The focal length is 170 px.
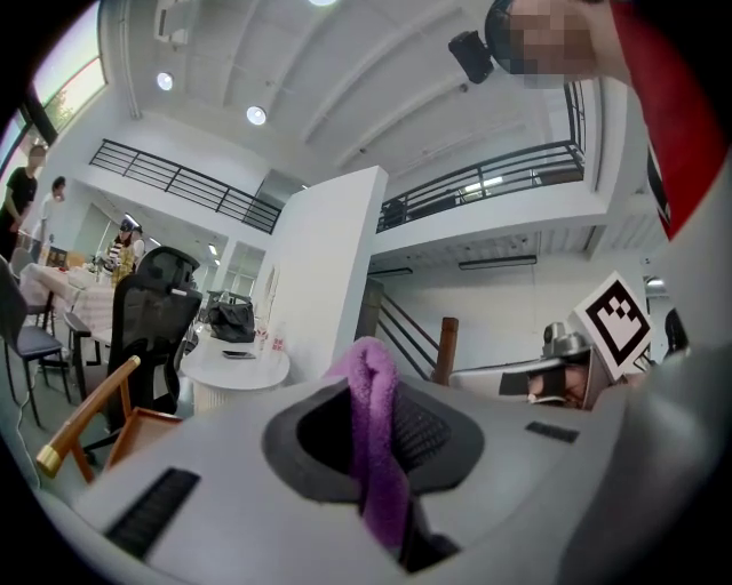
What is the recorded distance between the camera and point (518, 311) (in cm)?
221.4

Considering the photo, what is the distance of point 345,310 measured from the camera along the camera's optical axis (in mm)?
787

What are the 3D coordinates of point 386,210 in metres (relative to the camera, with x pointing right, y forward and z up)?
(0.443, 3.784, 1.925)

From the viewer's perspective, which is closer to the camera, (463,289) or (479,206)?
(479,206)

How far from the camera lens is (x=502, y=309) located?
2416 millimetres

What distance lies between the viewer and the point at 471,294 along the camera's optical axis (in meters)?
2.909

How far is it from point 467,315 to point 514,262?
1.233m

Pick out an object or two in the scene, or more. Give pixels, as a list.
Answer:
- cloth [374,441]

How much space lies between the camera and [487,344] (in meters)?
2.425

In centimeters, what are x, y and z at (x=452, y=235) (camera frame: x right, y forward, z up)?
(113.9, 210.2, 76.4)

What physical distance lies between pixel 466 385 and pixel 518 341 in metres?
3.005

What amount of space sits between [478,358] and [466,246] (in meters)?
1.901

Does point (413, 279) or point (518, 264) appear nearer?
point (518, 264)

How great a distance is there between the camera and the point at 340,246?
102.0 centimetres

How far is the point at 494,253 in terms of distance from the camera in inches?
100.43

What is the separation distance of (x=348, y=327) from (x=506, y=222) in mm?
2113

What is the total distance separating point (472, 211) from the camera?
1959 millimetres

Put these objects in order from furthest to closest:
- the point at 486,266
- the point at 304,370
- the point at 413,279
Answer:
the point at 413,279, the point at 486,266, the point at 304,370
